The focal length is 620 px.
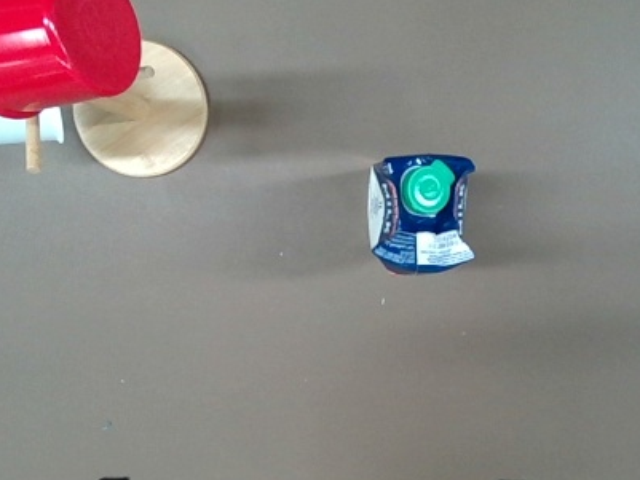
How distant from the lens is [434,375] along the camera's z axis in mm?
606

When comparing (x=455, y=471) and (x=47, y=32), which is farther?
(x=455, y=471)

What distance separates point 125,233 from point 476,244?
1.115 ft

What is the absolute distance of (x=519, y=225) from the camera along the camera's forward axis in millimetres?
588

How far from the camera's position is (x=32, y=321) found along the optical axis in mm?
624

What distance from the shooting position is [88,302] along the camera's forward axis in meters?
0.619

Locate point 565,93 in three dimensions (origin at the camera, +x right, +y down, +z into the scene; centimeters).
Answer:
(23.0, -13.7, 57.5)

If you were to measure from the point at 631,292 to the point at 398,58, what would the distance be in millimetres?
319

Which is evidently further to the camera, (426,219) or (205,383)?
(205,383)

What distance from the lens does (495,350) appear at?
1.968 feet

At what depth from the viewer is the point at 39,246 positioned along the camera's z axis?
0.617 metres

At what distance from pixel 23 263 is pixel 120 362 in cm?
13.5

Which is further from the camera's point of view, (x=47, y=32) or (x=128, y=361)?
(x=128, y=361)

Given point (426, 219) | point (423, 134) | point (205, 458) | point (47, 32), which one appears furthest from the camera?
point (205, 458)

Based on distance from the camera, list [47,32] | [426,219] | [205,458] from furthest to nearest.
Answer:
[205,458] > [426,219] > [47,32]

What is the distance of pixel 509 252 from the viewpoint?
59.1cm

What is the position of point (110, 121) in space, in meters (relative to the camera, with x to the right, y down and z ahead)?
(-0.193, -0.109, 0.593)

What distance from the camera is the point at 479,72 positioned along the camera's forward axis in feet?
1.896

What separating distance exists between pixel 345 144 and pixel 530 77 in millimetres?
183

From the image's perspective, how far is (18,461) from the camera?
639 mm

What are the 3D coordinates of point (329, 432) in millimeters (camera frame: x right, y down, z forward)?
(10, 196, 617)

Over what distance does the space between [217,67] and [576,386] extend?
0.467 m

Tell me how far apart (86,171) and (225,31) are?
0.187 meters
